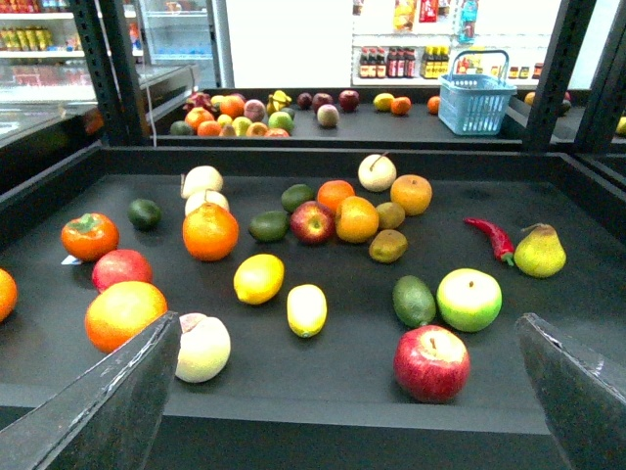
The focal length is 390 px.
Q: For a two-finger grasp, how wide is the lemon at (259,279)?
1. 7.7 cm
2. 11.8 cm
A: 1
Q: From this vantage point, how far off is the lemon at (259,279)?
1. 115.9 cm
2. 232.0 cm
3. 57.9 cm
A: 3
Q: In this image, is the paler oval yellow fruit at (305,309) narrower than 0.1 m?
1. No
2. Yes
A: 2
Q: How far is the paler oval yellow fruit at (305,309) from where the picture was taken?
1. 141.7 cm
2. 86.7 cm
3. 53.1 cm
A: 3
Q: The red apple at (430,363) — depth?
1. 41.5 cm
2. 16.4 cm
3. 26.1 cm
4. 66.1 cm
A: 1
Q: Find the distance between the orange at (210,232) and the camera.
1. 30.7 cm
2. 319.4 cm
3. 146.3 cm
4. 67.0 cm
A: 4
